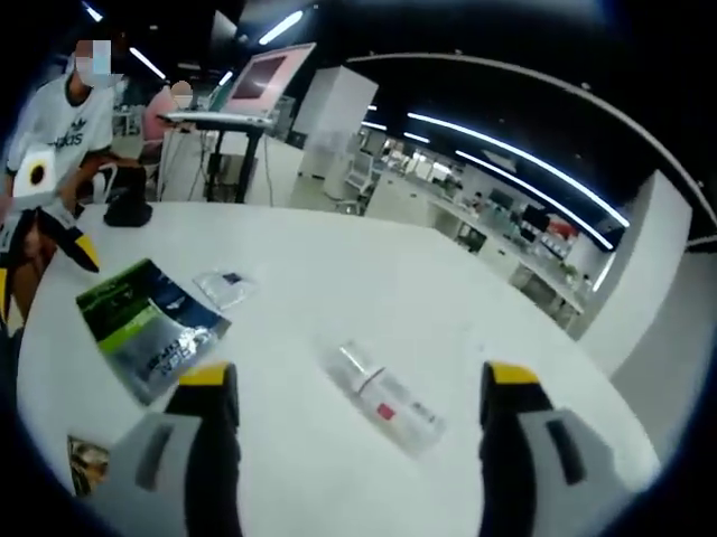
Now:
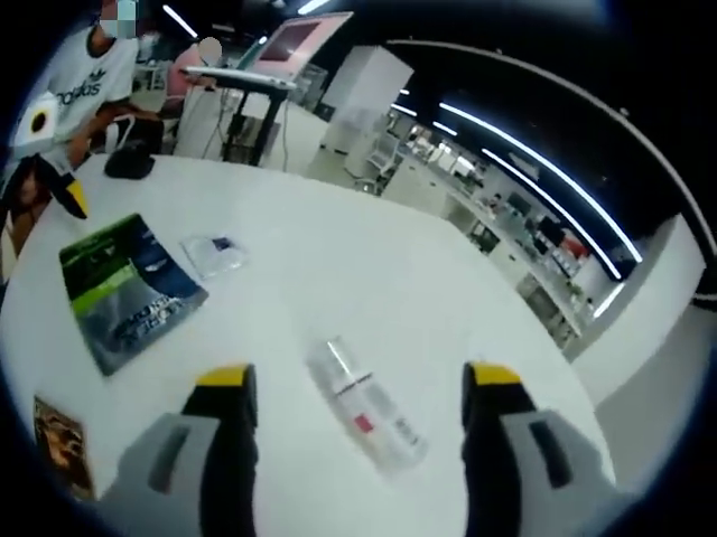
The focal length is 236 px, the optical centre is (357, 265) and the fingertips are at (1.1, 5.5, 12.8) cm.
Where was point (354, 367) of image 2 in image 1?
[368, 365]
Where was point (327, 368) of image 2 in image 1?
[345, 370]
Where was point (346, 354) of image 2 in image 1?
[360, 355]
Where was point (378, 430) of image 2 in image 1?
[397, 415]
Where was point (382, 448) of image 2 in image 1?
[403, 430]
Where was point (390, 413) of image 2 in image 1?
[406, 398]
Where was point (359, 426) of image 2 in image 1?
[381, 416]
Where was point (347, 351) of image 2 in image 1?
[360, 353]
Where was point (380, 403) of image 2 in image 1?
[396, 391]
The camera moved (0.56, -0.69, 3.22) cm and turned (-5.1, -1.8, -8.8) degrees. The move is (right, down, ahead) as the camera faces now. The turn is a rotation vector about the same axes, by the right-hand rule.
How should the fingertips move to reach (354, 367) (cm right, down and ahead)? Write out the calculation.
In image 1: (368, 365)
Lens distortion: small
Without the rotation = (368, 365) rotated by (5.1, 1.8, 8.8) degrees = (362, 342)
Shift in y = 342 - 367 = -25 px
Pixels from centre = 342 - 265 = 77 px
Depth = (focal length · move down - pixels from centre · move ahead) / shift = (236 · (-0.69) - 77 · 3.22) / (-25) = (-162.84 - 247.94) / (-25) = -410.78 / (-25) = 16.4 cm
Right of the camera ≈ -0.2 cm
Down from the camera ≈ 7.6 cm
From the fingertips = (right, down, depth) - fingertips = (-0.2, 7.6, 16.4) - (1.1, 5.5, 12.8) = (-1.3, 2.1, 3.6) cm
Between the fingers? no
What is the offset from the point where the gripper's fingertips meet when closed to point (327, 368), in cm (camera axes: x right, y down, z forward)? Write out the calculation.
In image 1: (345, 370)
Lens distortion: small
Without the rotation = (345, 370) rotated by (5.1, 1.8, 8.8) degrees = (339, 343)
Shift in y = 343 - 368 = -25 px
Pixels from centre = 343 - 265 = 78 px
Depth = (focal length · move down - pixels from centre · move ahead) / shift = (236 · (-0.69) - 78 · 3.22) / (-25) = (-162.84 - 251.16) / (-25) = -414 / (-25) = 16.6 cm
Right of the camera ≈ -2.2 cm
Down from the camera ≈ 7.9 cm
From the fingertips = (right, down, depth) - fingertips = (-2.2, 7.9, 16.6) - (1.1, 5.5, 12.8) = (-3.3, 2.4, 3.8) cm
Between the fingers? no
